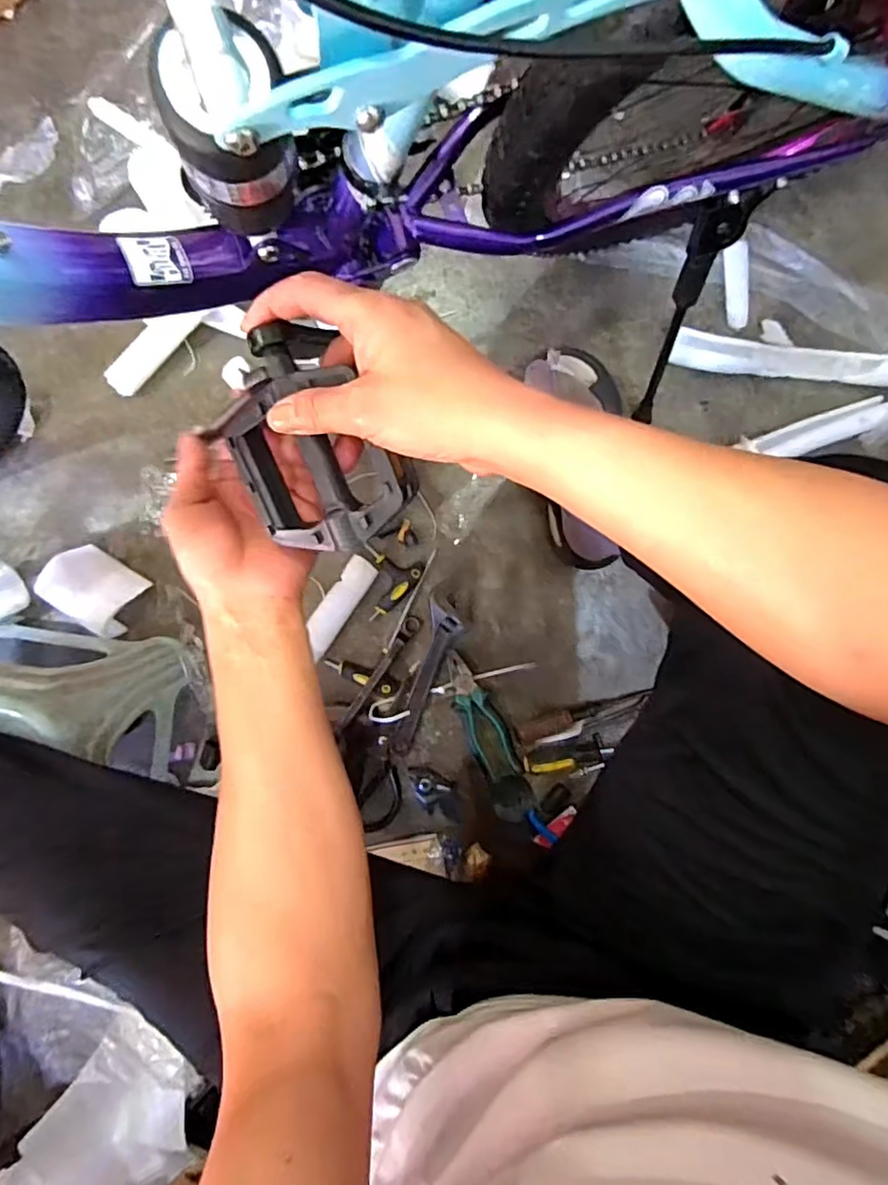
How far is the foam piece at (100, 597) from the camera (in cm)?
77.4
